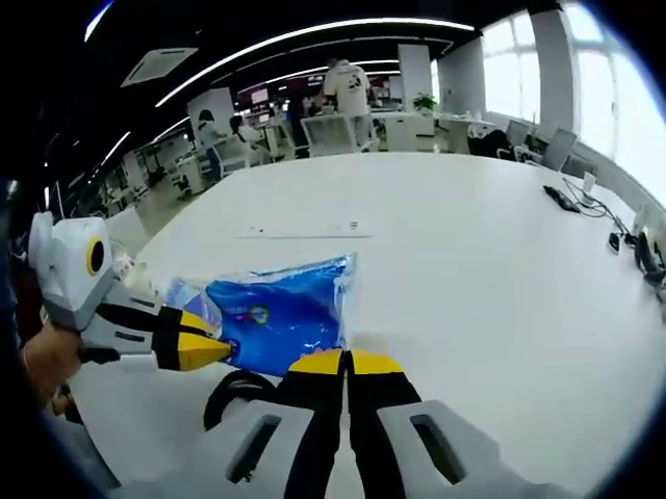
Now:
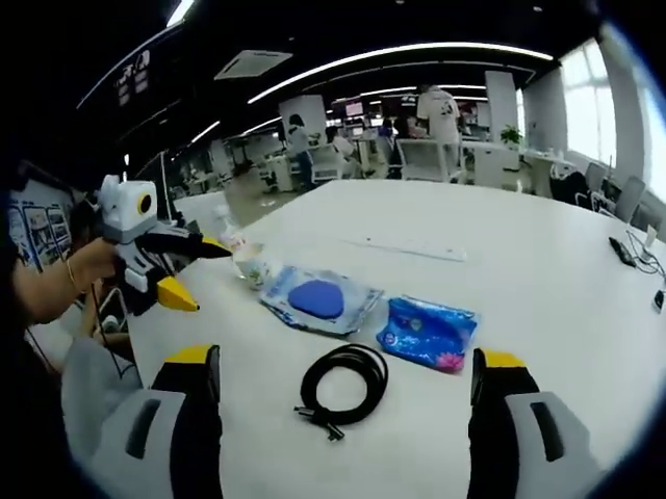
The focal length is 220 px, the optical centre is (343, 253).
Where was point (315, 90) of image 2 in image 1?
[223, 83]
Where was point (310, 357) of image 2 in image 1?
[209, 388]
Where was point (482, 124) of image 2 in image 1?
[394, 96]
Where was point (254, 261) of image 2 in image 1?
[139, 285]
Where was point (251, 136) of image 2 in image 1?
[162, 141]
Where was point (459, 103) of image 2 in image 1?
[370, 78]
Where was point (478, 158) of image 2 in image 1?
[389, 128]
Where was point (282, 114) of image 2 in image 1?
[191, 113]
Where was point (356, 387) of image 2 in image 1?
hidden
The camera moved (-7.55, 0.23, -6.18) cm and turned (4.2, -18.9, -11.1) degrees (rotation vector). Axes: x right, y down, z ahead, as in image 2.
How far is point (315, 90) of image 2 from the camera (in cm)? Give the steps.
Match in image 1: (223, 83)
Lens distortion: too large to triangulate
Depth by eye ≈ 501.6 cm
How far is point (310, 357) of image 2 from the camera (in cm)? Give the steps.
Match in image 1: (209, 388)
Lens distortion: too large to triangulate
Depth by eye ≈ 28.7 cm
